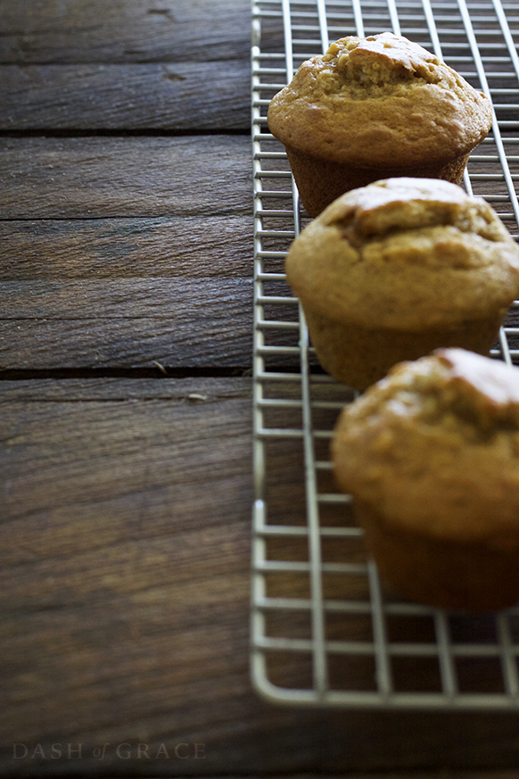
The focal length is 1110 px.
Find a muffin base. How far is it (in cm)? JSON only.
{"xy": [387, 344], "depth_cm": 34.0}
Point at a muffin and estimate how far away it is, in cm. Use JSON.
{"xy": [374, 118], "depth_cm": 38.5}
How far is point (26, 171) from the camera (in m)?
0.456
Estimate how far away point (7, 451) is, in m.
0.353
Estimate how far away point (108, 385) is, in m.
0.373
